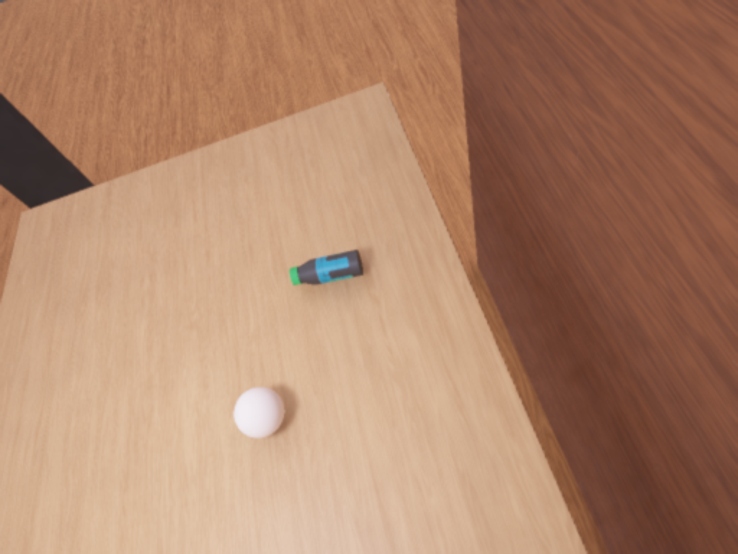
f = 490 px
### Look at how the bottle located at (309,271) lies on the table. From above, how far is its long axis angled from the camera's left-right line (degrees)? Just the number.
5

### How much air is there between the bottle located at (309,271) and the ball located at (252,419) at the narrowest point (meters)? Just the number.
0.177

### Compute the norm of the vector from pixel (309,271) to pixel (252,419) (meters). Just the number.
0.240

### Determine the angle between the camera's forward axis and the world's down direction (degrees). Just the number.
35

